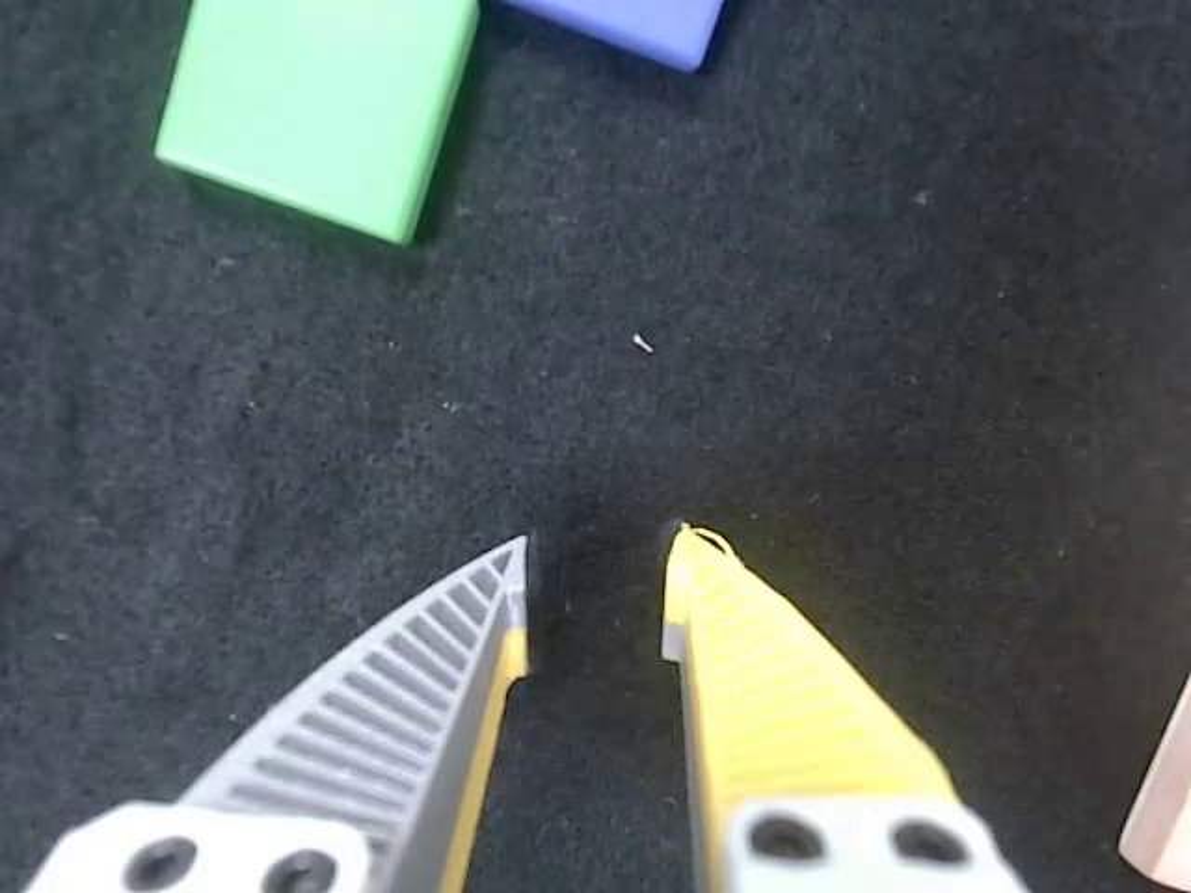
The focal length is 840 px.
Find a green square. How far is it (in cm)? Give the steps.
Location: (307, 103)
Opposite edges: (183, 46), (445, 124)
Apparent span = sqrt((445 - 183)^2 + (124 - 46)^2) = 273 px
Real span ≈ 3.7 cm
Distance = focal length * real span / apparent span = 840 * 3.7 / 273 = 11.4 cm
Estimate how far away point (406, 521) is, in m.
0.133
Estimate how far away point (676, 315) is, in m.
0.132
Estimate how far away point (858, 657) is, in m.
0.141
